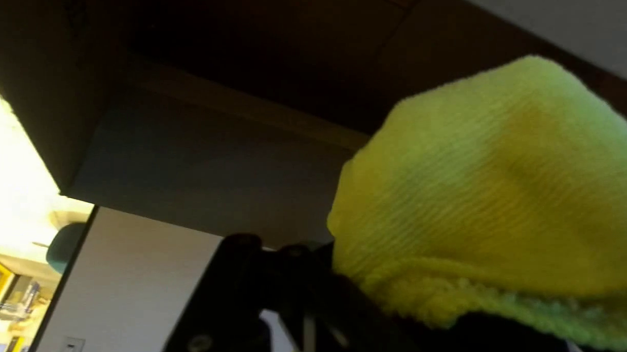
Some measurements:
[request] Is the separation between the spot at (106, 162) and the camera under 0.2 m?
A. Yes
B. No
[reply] B.
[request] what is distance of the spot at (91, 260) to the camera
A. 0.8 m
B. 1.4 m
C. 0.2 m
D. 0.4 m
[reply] B.
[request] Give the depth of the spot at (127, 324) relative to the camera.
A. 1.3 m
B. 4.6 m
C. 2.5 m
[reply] A.
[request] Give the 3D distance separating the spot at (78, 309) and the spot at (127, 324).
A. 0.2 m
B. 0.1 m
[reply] A.
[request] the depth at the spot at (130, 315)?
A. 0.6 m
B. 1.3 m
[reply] B.
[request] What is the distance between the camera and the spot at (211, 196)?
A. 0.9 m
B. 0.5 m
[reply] B.
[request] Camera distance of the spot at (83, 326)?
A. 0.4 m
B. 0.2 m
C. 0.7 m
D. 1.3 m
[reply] D.
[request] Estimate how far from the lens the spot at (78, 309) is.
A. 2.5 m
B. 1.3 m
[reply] B.
